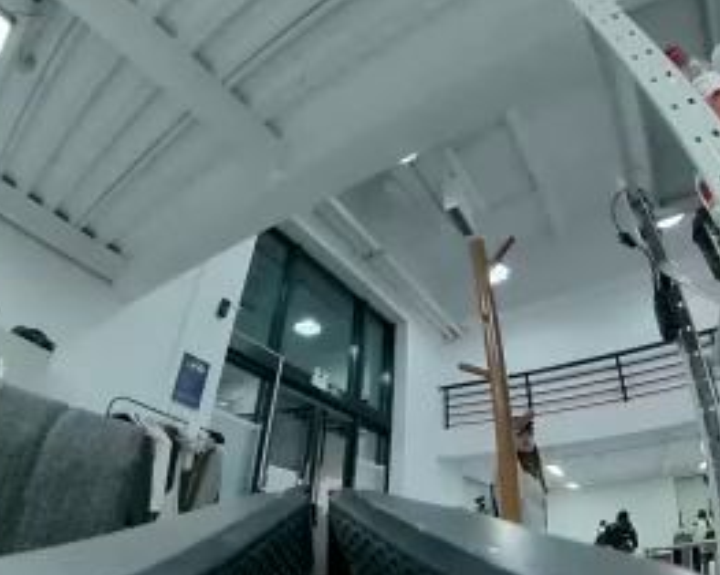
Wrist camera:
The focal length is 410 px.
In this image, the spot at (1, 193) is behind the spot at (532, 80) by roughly eighty-one centimetres.
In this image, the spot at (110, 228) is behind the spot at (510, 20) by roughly one hundred thirty-three centimetres.
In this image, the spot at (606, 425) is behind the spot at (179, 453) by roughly two hundred twenty-two centimetres.
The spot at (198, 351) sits three hundred forty-seven centimetres from the camera.
